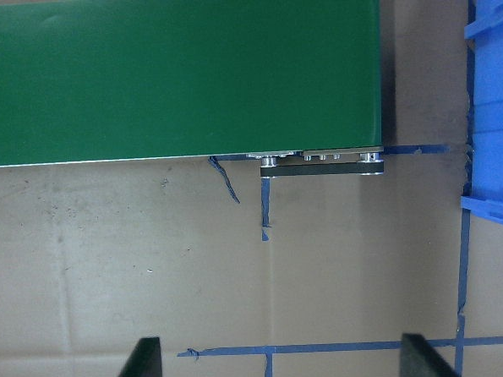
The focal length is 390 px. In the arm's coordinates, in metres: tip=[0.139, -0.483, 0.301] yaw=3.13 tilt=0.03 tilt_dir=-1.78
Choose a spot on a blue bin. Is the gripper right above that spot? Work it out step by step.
Blue bin: pixel (493, 200)
Going straight down, the gripper lands at: (259, 234)
Error right in the image ≈ 0.240 m
Error up in the image ≈ 0.039 m
Image right, in the arm's axes = (cos(yaw), sin(yaw)) = (cos(3.13), sin(3.13)) = (-1.000, 0.012)
Image up, in the arm's axes = (-sin(yaw), cos(yaw)) = (-0.012, -1.000)
Move = error right × image right + error up × image up = 0.240 × (-1.000, 0.012) + 0.039 × (-0.012, -1.000) = (-0.240, -0.036) m
Target = tip + move = (0.139, -0.483) + (-0.240, -0.036) = (-0.101, -0.519) m
Distance to move = √((-0.240)² + (-0.036)²) = 0.243 m
Lined up (within 0.02 m)? 0.243 ≥ 0.02, so no
